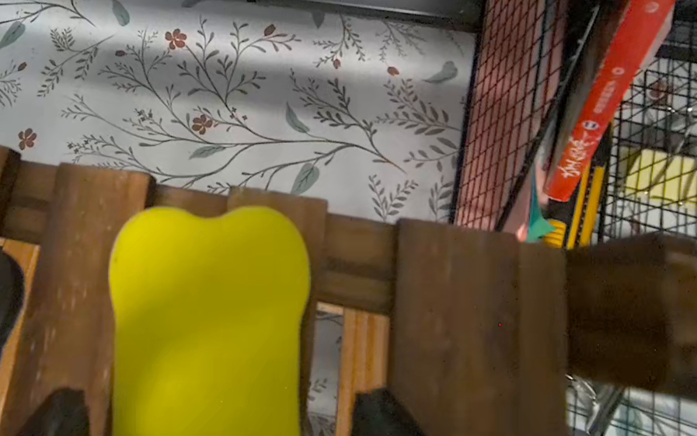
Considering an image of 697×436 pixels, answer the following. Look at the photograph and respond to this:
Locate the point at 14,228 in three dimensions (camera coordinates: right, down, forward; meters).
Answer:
(-0.086, 0.004, 0.123)

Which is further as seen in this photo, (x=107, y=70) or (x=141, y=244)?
(x=107, y=70)

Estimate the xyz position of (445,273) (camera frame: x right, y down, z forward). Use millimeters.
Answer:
(20, 10, 128)

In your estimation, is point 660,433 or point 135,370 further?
point 660,433

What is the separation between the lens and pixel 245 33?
1.370 feet

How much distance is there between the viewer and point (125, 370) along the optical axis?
9.7cm

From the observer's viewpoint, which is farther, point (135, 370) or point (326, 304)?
point (326, 304)

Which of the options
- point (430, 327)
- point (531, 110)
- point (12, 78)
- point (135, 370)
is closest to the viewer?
point (135, 370)

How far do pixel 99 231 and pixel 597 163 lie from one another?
1.198ft

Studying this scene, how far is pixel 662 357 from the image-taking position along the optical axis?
0.10 m

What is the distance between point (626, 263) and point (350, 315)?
5.8cm

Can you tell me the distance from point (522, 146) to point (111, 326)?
0.24 metres

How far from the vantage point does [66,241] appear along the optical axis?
0.390 feet

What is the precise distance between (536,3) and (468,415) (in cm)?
27.5

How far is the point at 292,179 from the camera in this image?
40.2 cm

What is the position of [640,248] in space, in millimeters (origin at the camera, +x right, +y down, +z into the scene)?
(48, 3, 108)

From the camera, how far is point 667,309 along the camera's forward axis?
0.333ft

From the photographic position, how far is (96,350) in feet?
0.38

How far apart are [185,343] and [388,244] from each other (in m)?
0.05

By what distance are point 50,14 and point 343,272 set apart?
1.362ft

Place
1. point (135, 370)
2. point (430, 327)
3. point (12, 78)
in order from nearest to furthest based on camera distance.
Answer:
1. point (135, 370)
2. point (430, 327)
3. point (12, 78)

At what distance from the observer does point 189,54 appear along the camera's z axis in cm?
41.0

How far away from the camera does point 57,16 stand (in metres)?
0.40
